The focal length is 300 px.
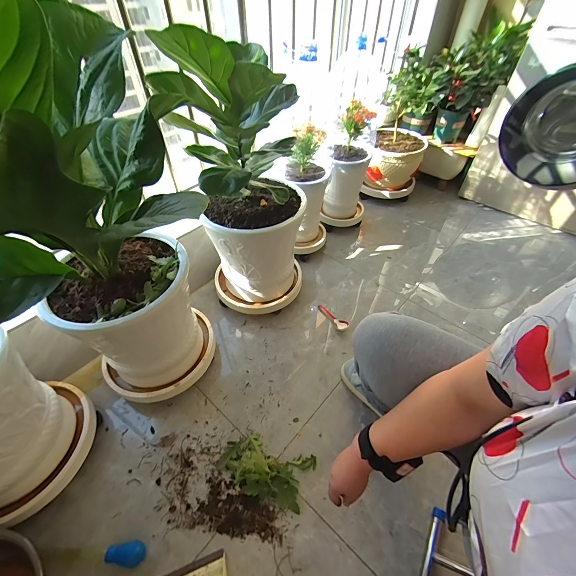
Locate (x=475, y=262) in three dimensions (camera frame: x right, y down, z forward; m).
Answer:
(0.829, -0.111, 1.306)

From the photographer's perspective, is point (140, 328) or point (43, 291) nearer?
point (43, 291)

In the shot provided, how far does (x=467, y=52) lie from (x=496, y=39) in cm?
11.8

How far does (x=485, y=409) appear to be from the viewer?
35.7 cm

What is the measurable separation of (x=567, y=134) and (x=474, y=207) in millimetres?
450

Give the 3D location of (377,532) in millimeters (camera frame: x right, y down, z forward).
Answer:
(218, 592, 718)

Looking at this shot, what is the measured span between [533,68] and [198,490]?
175.6 cm

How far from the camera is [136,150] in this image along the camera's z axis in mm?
597

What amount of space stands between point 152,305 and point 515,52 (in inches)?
68.48

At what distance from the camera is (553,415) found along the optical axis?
20.9 cm

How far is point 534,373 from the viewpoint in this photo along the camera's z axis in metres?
0.26

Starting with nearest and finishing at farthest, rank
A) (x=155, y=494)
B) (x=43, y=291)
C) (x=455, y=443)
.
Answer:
1. (x=455, y=443)
2. (x=43, y=291)
3. (x=155, y=494)

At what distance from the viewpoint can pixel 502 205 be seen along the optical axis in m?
1.48

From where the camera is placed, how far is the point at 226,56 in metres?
0.61

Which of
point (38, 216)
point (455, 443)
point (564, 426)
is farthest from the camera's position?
point (38, 216)

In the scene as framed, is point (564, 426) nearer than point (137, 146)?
Yes

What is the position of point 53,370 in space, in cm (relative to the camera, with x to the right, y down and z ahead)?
(-72.0, 25.3, 91.0)

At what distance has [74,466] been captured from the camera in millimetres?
788

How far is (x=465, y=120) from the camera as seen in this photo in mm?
1377

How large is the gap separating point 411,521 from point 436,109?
1646mm

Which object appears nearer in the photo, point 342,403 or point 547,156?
point 342,403

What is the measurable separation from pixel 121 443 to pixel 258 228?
726 mm

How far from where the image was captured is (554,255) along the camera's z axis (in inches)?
53.43
